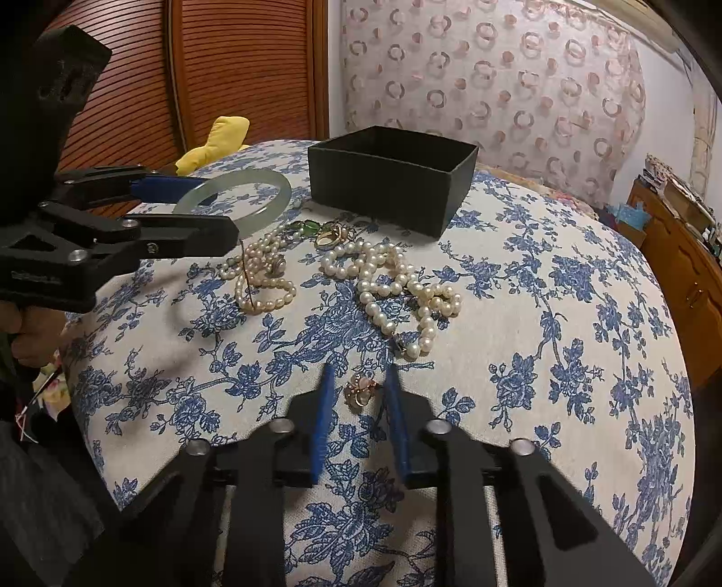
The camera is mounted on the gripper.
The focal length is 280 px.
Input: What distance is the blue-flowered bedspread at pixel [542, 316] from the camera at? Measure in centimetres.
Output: I'd say 15.8 centimetres.
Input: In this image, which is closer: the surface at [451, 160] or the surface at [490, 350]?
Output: the surface at [490, 350]
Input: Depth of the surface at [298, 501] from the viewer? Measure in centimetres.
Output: Estimated at 9.1 centimetres.
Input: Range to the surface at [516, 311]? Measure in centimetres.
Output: 16.1 centimetres.
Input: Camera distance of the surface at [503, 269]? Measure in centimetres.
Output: I'd estimate 19.0 centimetres.
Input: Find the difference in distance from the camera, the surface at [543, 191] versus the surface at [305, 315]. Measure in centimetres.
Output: Around 86.2 centimetres deeper.
